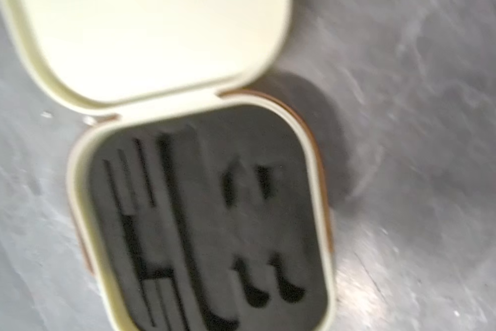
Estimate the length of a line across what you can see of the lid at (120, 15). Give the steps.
Physical size ~ 12.2 cm
Opposite edges: (4, 15), (289, 15)
Size in pixels = 289 - 4 = 285 px
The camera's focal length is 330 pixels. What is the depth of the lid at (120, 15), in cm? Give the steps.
Depth = focal length * physical size / size in pixels = 330 * 12.2 / 285 = 14.1 cm
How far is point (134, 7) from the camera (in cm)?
13.5
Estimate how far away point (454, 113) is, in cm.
13.2
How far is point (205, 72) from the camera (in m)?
0.14
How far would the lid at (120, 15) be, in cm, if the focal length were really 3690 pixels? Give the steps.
Depth = focal length * physical size / size in pixels = 3690 * 12.2 / 285 = 158.0 cm
